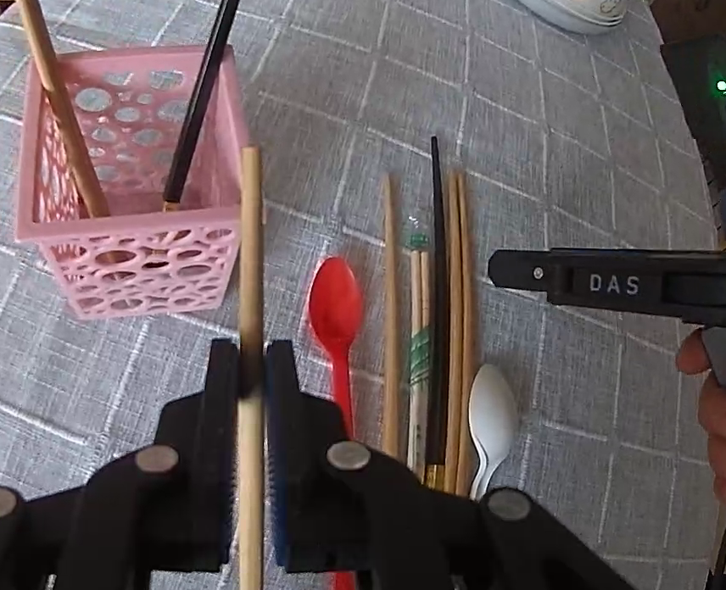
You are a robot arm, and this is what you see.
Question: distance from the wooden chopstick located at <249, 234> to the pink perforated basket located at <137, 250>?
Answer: 60 mm

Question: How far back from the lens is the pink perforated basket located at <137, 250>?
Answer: 162 mm

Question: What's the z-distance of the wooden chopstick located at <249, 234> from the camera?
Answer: 124 mm

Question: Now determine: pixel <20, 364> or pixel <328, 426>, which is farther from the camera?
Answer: Pixel <20, 364>

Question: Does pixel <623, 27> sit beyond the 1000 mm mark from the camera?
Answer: No

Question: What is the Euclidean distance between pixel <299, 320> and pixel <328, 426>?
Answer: 165 mm

